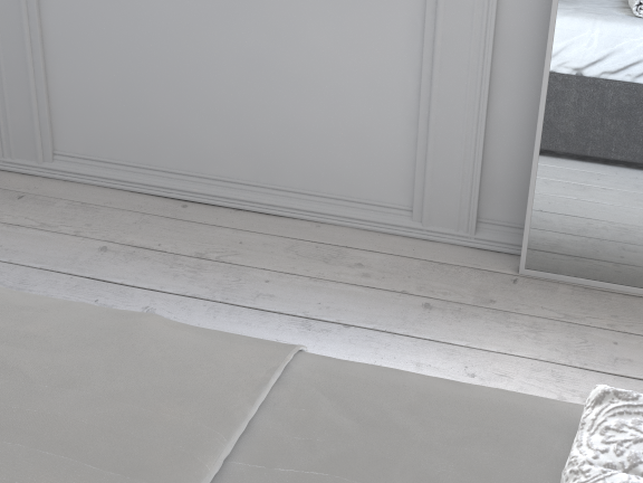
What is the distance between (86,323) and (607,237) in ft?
4.84

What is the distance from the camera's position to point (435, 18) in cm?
238

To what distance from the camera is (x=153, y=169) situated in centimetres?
286

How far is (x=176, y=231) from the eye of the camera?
8.77ft

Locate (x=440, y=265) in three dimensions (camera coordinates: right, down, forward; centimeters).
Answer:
(30, 6, 253)

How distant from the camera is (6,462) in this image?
3.34 feet

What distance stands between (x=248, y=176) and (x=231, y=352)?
155 centimetres

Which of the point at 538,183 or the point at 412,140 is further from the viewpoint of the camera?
the point at 412,140

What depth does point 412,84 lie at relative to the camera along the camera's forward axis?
2.50m

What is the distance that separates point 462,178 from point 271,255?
53cm

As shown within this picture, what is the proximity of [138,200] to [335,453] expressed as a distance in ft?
6.02

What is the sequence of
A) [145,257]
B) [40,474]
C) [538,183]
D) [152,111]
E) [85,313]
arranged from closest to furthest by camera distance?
[40,474] → [85,313] → [538,183] → [145,257] → [152,111]

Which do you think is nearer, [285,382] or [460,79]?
[285,382]

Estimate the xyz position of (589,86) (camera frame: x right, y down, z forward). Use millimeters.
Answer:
(628, -361, 2256)

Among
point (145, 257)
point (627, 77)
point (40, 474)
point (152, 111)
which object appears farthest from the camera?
point (152, 111)

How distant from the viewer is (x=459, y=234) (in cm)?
262

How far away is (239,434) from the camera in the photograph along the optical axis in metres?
1.12

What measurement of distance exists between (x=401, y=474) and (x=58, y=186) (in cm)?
205

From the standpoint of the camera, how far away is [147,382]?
1.17 metres

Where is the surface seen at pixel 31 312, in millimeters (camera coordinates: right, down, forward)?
(-375, 90, 1342)

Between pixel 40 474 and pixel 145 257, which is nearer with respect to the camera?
pixel 40 474

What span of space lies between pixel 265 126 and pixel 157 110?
0.31 meters

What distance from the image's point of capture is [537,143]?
235cm
